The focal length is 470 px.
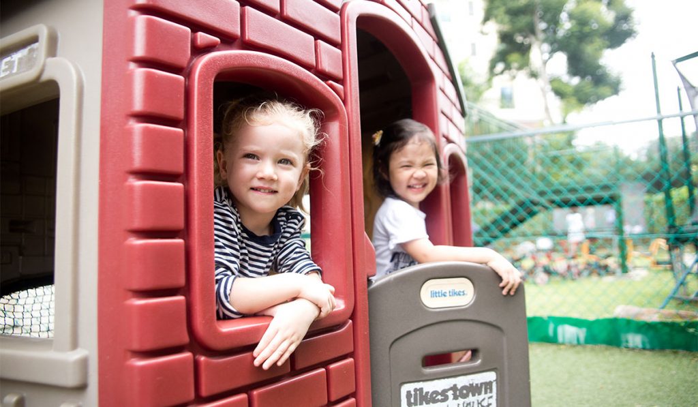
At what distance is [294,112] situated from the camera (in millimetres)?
1307

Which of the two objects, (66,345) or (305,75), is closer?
(66,345)

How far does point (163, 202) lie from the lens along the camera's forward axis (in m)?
0.93

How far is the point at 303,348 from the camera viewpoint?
121 cm

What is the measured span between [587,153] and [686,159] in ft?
6.61

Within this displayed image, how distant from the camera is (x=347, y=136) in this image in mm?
1405

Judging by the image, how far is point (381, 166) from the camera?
2.29 m

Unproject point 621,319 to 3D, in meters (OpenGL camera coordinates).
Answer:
(1.97, -0.84, -3.36)

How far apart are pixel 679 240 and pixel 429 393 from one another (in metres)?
3.72

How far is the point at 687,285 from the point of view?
14.3 feet

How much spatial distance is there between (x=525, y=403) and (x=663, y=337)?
81.3 inches

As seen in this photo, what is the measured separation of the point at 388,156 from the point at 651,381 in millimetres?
1948

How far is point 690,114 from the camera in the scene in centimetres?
371

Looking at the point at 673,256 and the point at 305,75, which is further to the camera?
the point at 673,256

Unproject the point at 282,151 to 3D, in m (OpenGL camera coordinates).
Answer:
(-0.18, 0.14, -1.27)

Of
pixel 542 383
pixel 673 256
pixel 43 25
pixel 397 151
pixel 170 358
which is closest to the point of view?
pixel 170 358

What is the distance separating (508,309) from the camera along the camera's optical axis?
178 centimetres

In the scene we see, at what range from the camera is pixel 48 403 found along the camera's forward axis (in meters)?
1.04

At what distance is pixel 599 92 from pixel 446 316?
20.6m

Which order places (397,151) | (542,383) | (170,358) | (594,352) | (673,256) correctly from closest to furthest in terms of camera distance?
1. (170,358)
2. (397,151)
3. (542,383)
4. (594,352)
5. (673,256)

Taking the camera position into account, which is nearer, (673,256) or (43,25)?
(43,25)

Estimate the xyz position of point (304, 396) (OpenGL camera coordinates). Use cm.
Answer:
(-12, -50, -121)

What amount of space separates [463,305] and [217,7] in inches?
49.7
